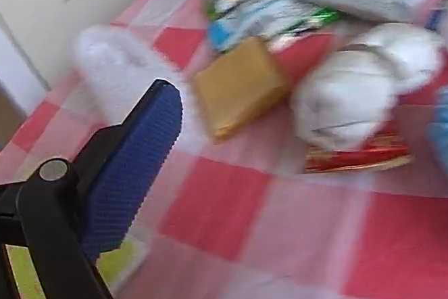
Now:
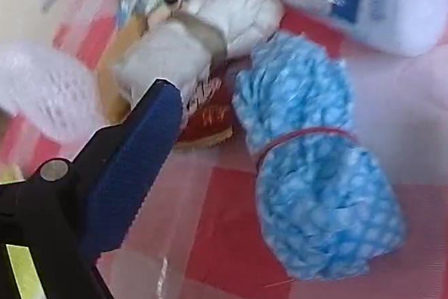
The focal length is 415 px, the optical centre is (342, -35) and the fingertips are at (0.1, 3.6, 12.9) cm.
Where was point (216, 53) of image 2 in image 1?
[396, 88]
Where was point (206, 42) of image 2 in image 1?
[390, 77]
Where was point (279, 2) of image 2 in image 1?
[444, 52]
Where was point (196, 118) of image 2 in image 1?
[369, 144]
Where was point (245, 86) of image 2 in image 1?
out of view
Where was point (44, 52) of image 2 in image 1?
[134, 47]
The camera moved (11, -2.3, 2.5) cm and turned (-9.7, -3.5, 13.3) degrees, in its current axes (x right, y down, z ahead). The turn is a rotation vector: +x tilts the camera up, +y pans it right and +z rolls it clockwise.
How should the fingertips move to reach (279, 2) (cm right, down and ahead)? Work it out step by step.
Match in image 1: (444, 52)
Lens distortion: small
With the camera's turn undone = (444, 52) rotated by (9.7, 3.5, -13.3) degrees = (479, -47)
Disparity in x = 479 - 279 = 200 px
Pixels from centre = 479 - 342 = 137 px
Depth = (focal length × move right - pixels from centre × move ahead) / disparity = (415 × 11 - 137 × 2.5) / 200 = (4565 - 342.5) / 200 = 4222.5 / 200 = 21.1 cm
Right of the camera = (x - centre x) × depth / focal length = (279 - 342) × 21.1 / 415 = -3.2 cm
Down from the camera = (y - centre y) × depth / focal length = (2 - (-35)) × 21.1 / 415 = 1.9 cm
From the fingertips = (right, down, depth) - fingertips = (-3.2, 1.9, 21.1) - (0.1, 3.6, 12.9) = (-3.3, -1.7, 8.2) cm
Between the fingers? no
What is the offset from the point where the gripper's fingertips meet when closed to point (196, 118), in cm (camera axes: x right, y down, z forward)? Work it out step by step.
Match in image 1: (369, 144)
Lens distortion: too large to triangulate
Depth by eye ≈ 17.8 cm
Right of the camera ≈ -6.9 cm
Down from the camera ≈ 7.2 cm
From the fingertips = (right, down, depth) - fingertips = (-6.9, 7.2, 17.8) - (0.1, 3.6, 12.9) = (-7.0, 3.6, 4.9) cm
Between the fingers? no
